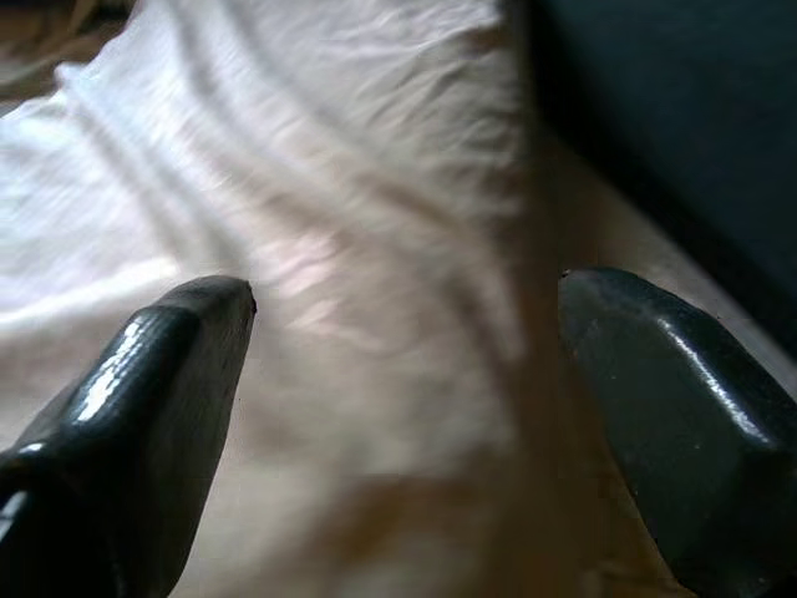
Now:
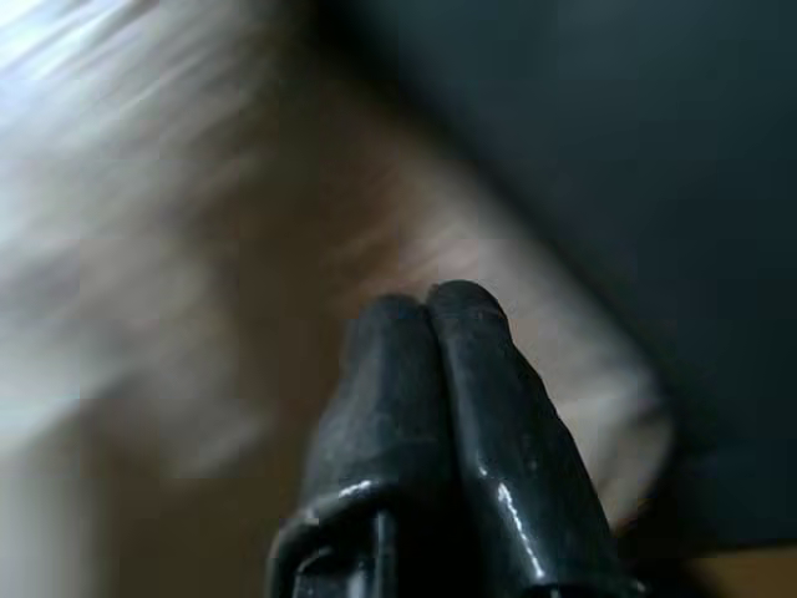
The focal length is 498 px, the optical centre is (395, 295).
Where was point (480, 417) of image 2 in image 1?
on the gripper
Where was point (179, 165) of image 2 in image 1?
[482, 218]
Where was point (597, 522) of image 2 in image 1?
on the gripper
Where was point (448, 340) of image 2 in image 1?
on the gripper
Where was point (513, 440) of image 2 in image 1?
on the gripper
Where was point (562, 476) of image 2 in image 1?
on the gripper
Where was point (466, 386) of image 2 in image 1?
on the gripper
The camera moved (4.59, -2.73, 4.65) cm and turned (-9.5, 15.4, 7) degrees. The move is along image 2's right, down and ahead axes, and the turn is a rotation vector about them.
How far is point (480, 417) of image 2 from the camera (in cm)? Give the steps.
Same point in image 1: it moves with the camera, so can't triangulate
Depth ≈ 5.9 cm
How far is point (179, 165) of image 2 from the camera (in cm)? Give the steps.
Same point in image 1: (482, 218)
Lens distortion: small
With the camera's turn undone = (482, 218) rotated by (9.5, -15.4, -7) degrees = (332, 129)
Disparity in x = 332 − 179 = 153 px
Pixels from centre = 332 − 395 = -63 px
Depth = (focal length × move right − pixels from centre × move ahead) / disparity = (498 × 4.59 − (-63) × 4.65) / 153 = (2285.82 − (-292.95)) / 153 = 2578.77 / 153 = 16.9 cm
